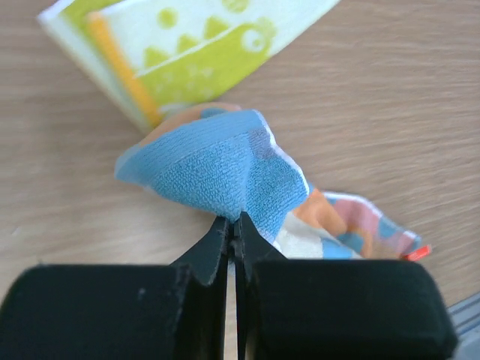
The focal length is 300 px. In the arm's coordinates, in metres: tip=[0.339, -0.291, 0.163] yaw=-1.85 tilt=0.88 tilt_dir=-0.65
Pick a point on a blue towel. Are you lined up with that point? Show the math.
Blue towel: at (222, 165)
Spot straight below the gripper: (174, 189)
Offset right in the image ≈ -0.002 m
Offset up in the image ≈ 0.026 m
Image right, in the arm's axes = (cos(yaw), sin(yaw)) = (cos(-1.85), sin(-1.85)) = (-0.276, -0.961)
Image up, in the arm's axes = (-sin(yaw), cos(yaw)) = (0.961, -0.276)
Move = offset right × image right + offset up × image up = -0.002 × (-0.276, -0.961) + 0.026 × (0.961, -0.276) = (0.026, -0.005) m
Target = tip + move = (0.339, -0.291) + (0.026, -0.005) = (0.365, -0.296) m
Length of the move = √(0.026² + (-0.005)²) = 0.026 m
Lined up (within 0.02 m)? 0.026 ≥ 0.02, so no
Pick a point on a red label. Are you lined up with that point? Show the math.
Red label: at (421, 253)
Spot straight below the gripper: (174, 189)
Offset right in the image ≈ 0.364 m
Offset up in the image ≈ -0.111 m
Image right, in the arm's axes = (cos(yaw), sin(yaw)) = (cos(-1.85), sin(-1.85)) = (-0.276, -0.961)
Image up, in the arm's axes = (-sin(yaw), cos(yaw)) = (0.961, -0.276)
Move = offset right × image right + offset up × image up = 0.364 × (-0.276, -0.961) + (-0.111) × (0.961, -0.276) = (-0.207, -0.319) m
Target = tip + move = (0.339, -0.291) + (-0.207, -0.319) = (0.132, -0.610) m
Length of the move = √((-0.207)² + (-0.319)²) = 0.380 m
Lined up (within 0.02 m)? 0.380 ≥ 0.02, so no
